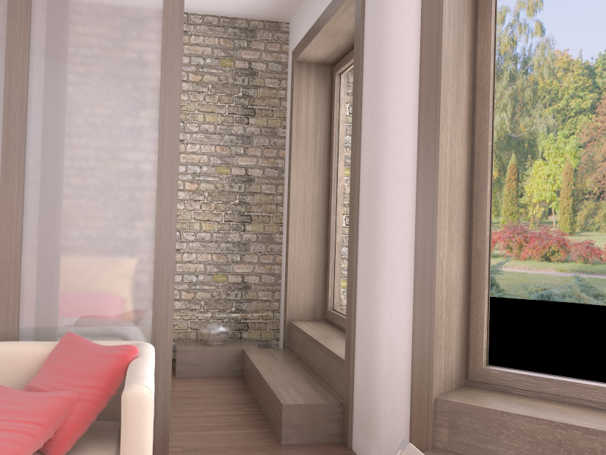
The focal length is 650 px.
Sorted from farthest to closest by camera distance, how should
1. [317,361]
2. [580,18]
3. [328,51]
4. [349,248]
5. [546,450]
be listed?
1. [328,51]
2. [317,361]
3. [349,248]
4. [580,18]
5. [546,450]

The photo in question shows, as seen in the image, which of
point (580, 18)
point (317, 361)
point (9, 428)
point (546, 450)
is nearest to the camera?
point (9, 428)

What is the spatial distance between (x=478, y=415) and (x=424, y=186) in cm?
111

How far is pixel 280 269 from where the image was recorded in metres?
6.14

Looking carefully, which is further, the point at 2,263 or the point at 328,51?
the point at 328,51

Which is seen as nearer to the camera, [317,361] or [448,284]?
[448,284]

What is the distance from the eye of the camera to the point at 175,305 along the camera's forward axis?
5.93 metres

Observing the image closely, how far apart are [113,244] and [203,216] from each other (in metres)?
2.90

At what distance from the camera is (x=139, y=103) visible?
312 centimetres

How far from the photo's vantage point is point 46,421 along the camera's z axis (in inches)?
90.4

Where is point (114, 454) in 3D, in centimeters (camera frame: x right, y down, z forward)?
(-69, 84, 242)

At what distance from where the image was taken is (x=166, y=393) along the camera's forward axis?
10.3ft

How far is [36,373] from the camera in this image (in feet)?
9.10

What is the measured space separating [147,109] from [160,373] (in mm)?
1271

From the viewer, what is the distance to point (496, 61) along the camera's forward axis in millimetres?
3411

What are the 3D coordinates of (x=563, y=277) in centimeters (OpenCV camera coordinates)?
(127, 24, 319)

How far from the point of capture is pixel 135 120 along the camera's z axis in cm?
311

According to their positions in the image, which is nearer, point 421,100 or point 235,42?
point 421,100

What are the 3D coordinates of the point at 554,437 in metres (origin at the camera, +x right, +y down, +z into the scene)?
(1.09, 0.91, 2.85)

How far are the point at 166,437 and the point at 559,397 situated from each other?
6.27ft

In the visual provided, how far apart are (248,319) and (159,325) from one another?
298cm

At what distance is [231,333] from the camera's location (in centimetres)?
583

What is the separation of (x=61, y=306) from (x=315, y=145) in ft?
10.5
